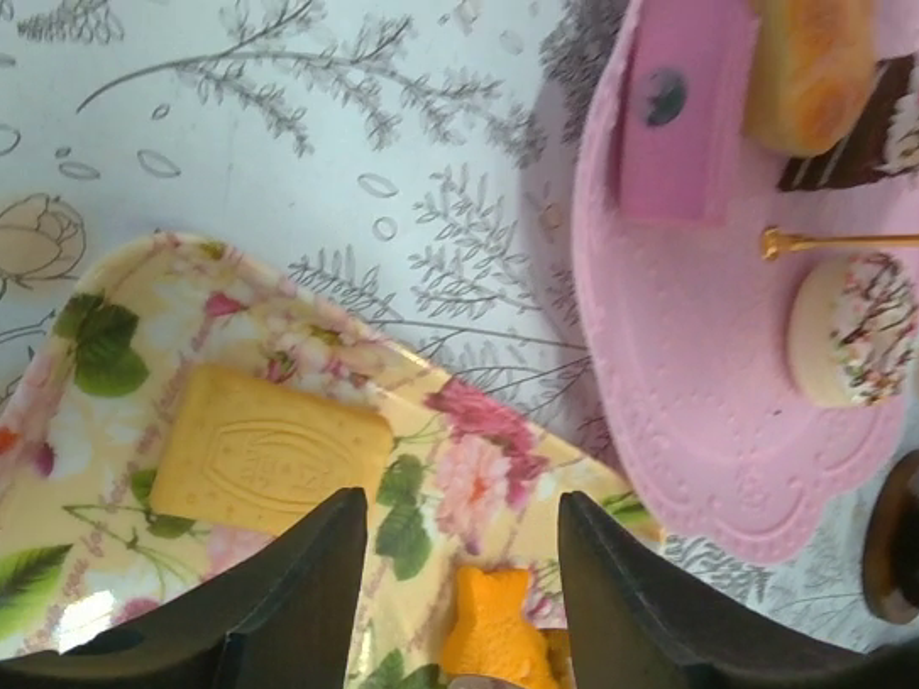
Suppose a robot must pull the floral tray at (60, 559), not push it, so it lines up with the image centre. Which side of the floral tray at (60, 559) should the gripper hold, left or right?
Right.

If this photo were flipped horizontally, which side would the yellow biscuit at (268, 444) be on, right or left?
Right.

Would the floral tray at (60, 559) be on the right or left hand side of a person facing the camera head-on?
Right.

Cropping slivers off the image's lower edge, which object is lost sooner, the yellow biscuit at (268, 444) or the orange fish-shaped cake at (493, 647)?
The orange fish-shaped cake.

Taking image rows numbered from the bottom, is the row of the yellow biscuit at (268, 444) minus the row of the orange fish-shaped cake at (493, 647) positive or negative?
Positive.

